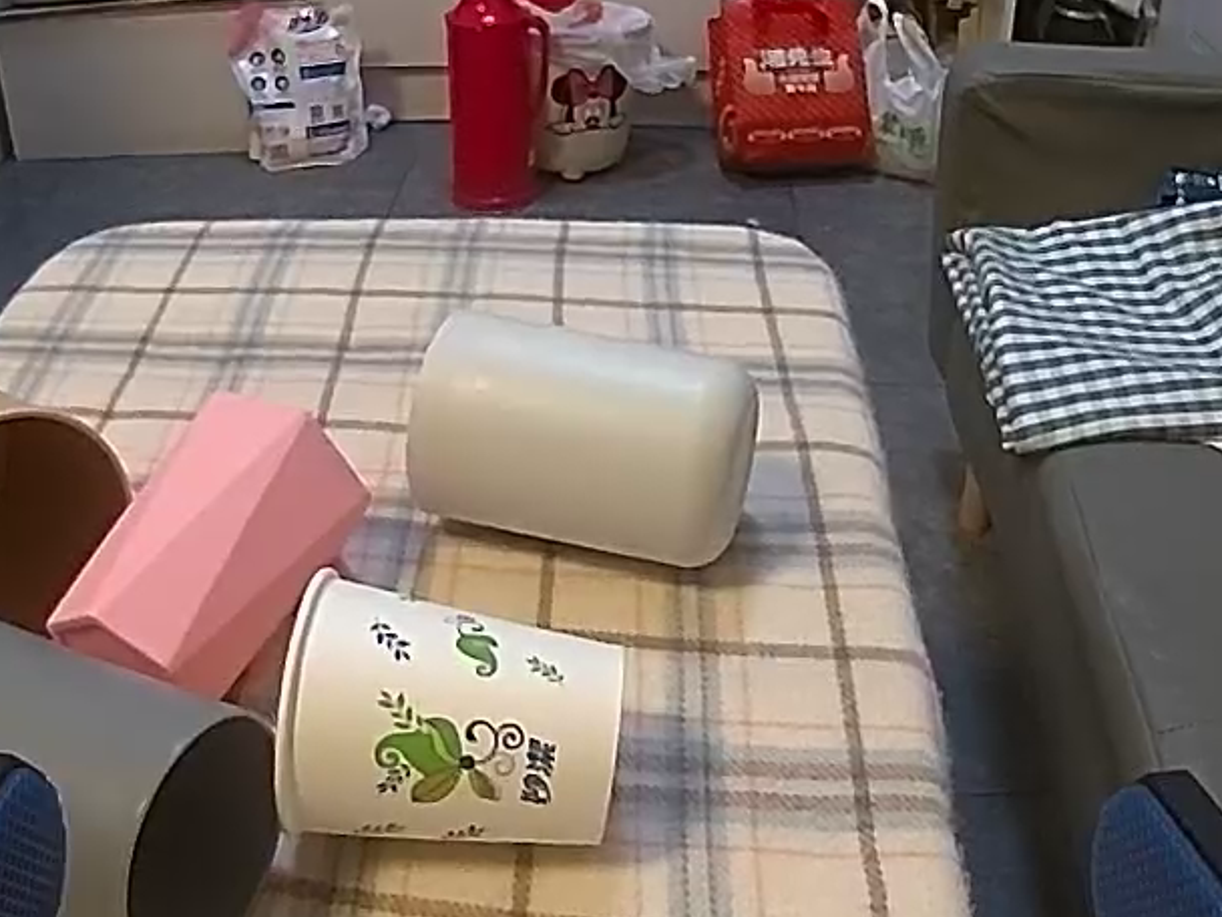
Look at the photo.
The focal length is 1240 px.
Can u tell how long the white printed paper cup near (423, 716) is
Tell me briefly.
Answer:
Measured along its longest side, the white printed paper cup near (423, 716) is about 82 millimeters.
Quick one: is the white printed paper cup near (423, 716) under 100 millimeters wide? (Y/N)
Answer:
Y
